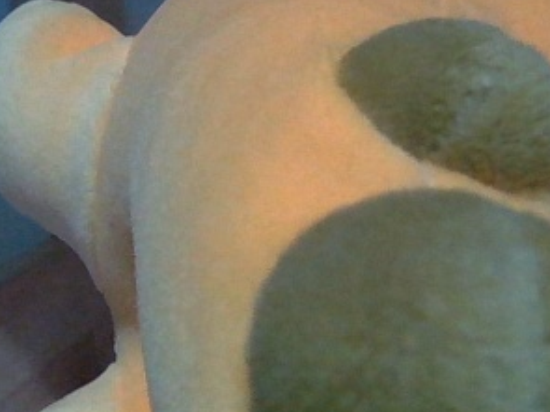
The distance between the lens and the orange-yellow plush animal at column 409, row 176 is 6.3cm.
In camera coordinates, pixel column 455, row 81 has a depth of 6.4cm.
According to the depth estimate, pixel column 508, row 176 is 6.6cm from the camera.
